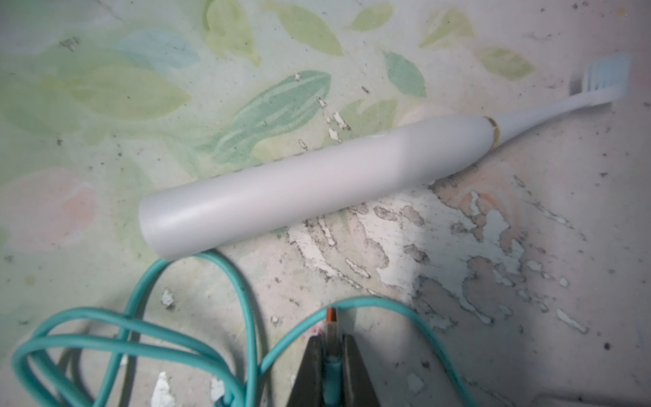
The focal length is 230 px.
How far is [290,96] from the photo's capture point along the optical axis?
11.5 centimetres

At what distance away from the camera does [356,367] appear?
7.4cm

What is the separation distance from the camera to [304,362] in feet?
0.253

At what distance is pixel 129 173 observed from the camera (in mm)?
104

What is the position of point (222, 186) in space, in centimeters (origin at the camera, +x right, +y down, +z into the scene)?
(-3.8, -0.6, 8.7)

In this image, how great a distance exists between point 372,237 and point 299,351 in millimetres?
54

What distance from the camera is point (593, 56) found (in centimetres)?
13.3

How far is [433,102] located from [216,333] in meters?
0.141

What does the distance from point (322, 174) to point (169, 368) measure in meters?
0.094

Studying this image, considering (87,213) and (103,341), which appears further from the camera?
(87,213)

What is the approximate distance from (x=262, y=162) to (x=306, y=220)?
3.2 centimetres

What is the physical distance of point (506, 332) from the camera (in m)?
0.104

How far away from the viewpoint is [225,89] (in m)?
0.113

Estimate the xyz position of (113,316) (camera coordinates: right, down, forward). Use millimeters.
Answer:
(-80, 40, 87)

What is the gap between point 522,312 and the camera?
4.16 inches

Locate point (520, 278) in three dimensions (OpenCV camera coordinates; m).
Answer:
(0.091, 0.033, 0.108)

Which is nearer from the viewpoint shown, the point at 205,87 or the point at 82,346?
the point at 82,346

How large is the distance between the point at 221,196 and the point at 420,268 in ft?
0.289

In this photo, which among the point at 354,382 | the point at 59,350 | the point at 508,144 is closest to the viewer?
the point at 354,382

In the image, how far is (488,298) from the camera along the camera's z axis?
0.105 meters

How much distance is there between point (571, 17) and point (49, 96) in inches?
10.61

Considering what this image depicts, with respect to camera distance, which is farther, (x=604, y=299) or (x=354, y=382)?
(x=604, y=299)

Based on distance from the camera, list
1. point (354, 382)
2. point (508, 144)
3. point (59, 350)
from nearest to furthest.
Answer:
1. point (354, 382)
2. point (59, 350)
3. point (508, 144)
